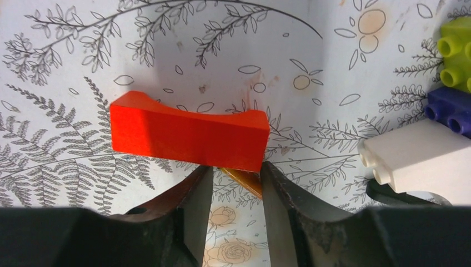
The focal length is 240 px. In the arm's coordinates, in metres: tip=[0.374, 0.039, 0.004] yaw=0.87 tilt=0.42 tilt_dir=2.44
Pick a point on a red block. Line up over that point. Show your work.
Red block: pixel (158, 130)
Going straight down, the gripper lands at: (236, 165)
Error right in the picture ≈ -0.037 m
Error up in the picture ≈ 0.034 m
Picture right, in the arm's axes = (cos(yaw), sin(yaw)) = (cos(0.87), sin(0.87)) = (0.645, 0.764)
Picture up, in the arm's axes = (-sin(yaw), cos(yaw)) = (-0.764, 0.645)
Move = error right · picture right + error up · picture up = -0.037 · (0.645, 0.764) + 0.034 · (-0.764, 0.645) = (-0.050, -0.006) m
Target = tip + move = (0.374, 0.039) + (-0.050, -0.006) = (0.324, 0.033) m
Distance to move = √((-0.050)² + (-0.006)²) = 0.050 m
Lined up already (within 0.02 m)? 0.050 ≥ 0.02, so no
